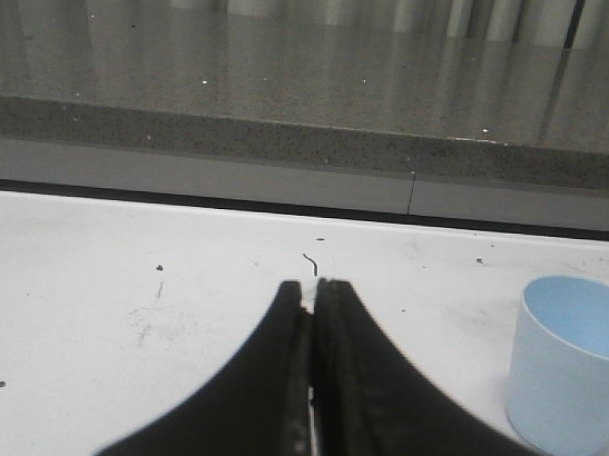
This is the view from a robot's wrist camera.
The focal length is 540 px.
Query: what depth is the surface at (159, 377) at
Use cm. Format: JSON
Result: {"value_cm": 34.3}
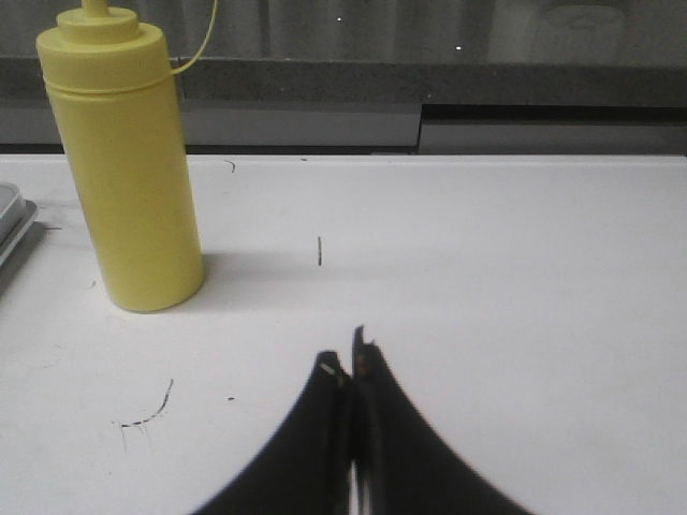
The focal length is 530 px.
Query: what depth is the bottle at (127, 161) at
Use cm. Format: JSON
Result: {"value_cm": 27.8}
